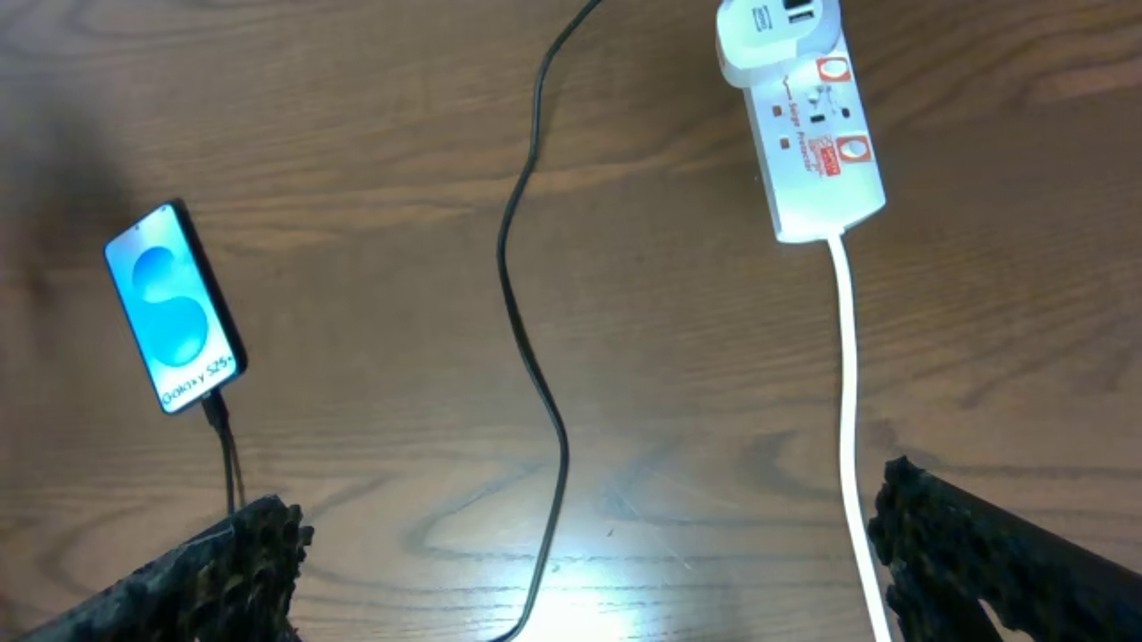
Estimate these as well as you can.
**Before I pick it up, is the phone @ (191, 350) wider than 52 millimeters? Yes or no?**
yes

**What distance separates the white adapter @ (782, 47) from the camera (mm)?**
336 millimeters.

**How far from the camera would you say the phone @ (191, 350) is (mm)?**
I'd estimate 435 millimeters.

